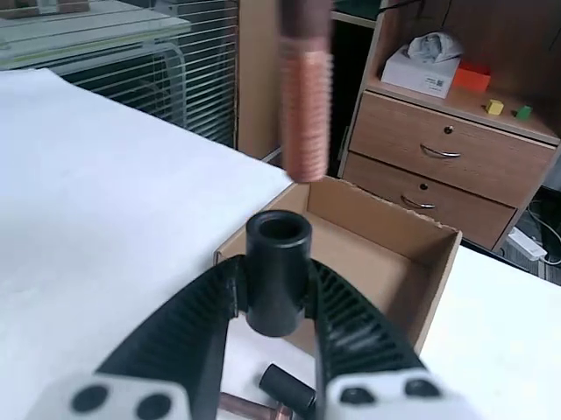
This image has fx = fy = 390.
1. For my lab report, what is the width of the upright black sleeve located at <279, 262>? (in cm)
About 1.9 centimetres across.
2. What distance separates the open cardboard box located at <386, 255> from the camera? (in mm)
That's 384 millimetres.
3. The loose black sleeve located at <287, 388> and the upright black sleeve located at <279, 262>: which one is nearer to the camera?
It's the upright black sleeve.
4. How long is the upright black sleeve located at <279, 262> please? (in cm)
Probably 4.3 centimetres.
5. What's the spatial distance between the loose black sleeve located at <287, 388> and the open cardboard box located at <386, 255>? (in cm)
Just about 18.0 centimetres.
